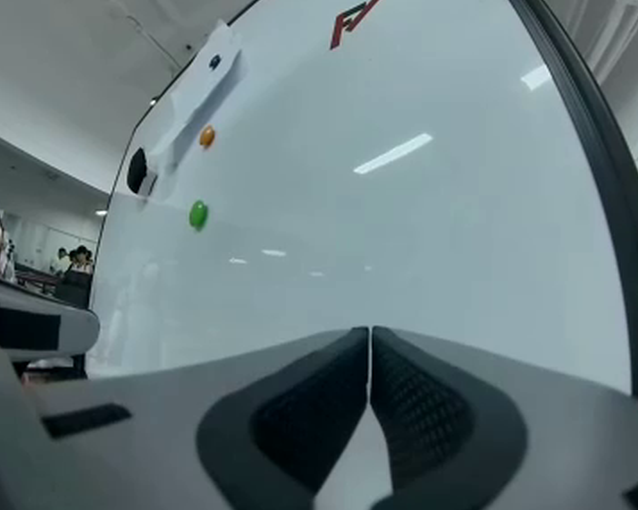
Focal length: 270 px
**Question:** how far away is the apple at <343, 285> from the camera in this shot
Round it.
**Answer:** I can't find the apple in this picture.

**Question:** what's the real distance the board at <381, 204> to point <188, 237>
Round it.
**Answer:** Somewhere around 10 inches.

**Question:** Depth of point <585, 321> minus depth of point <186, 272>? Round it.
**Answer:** -9 inches, approximately.

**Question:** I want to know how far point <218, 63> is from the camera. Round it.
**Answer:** 17 inches from the camera.

